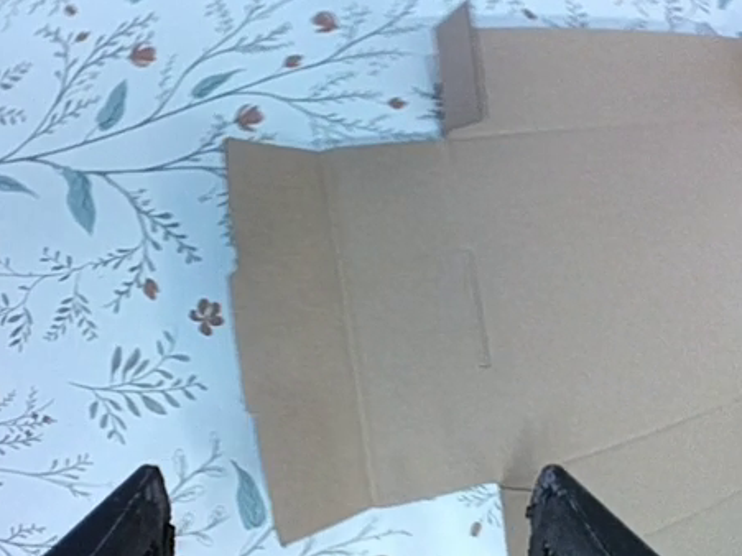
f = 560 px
Determine if the cardboard at pixel <601, 282> is positioned left of the end effector. (Y/N)
N
If the end effector travels 6 inches straight along where it's pointed, does it stop short of the cardboard at pixel <601, 282>? (Y/N)
Y
